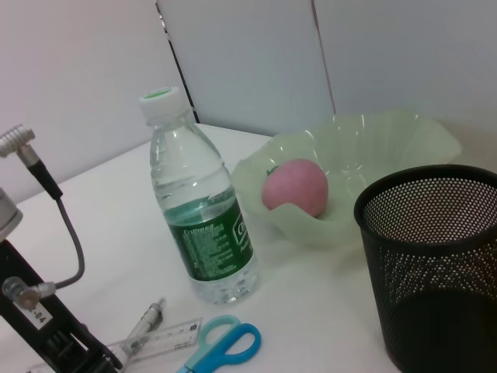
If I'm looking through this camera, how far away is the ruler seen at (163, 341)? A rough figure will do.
15 in

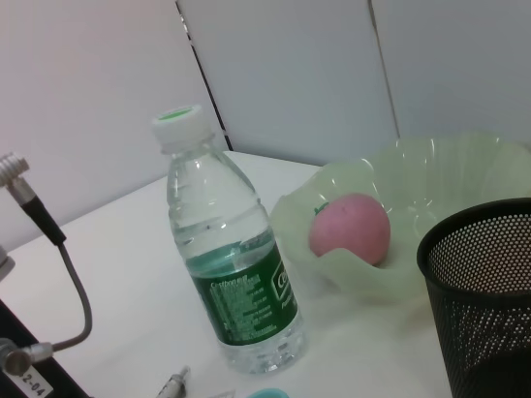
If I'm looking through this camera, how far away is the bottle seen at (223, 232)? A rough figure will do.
14 in

